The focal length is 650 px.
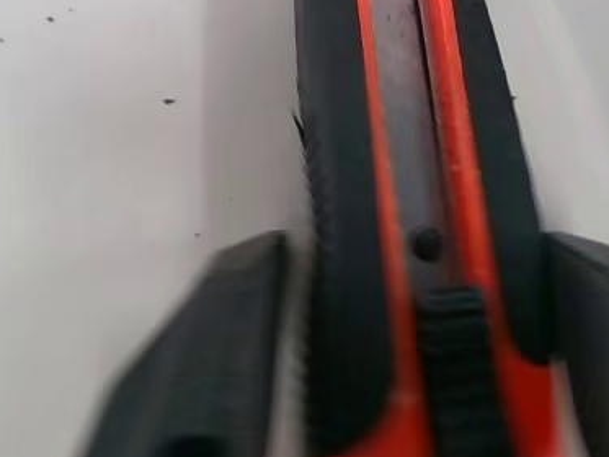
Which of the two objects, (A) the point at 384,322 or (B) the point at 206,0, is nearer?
(A) the point at 384,322

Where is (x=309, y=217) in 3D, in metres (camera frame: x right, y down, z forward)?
(0.001, -0.002, 0.095)

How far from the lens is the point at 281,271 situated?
0.093 metres

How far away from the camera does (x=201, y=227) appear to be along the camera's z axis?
97 millimetres

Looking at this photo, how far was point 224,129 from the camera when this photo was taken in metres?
0.101

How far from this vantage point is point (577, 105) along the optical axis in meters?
0.104

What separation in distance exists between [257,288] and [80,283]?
0.092ft

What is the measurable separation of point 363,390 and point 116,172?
5.0cm

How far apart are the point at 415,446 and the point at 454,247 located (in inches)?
1.14

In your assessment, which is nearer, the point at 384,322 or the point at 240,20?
the point at 384,322

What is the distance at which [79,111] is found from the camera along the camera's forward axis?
0.103m

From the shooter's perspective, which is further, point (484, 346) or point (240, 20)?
point (240, 20)

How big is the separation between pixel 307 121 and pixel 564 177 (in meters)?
0.042

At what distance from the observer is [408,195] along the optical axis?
0.323ft

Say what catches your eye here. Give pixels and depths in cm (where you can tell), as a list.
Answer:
- orange-and-black utility knife (407,239)
- bench (22,74): 10.5 cm

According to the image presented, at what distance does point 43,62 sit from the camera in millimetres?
105

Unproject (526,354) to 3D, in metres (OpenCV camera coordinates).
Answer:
(0.029, 0.017, 0.083)

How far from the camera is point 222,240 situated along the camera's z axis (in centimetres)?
9.7
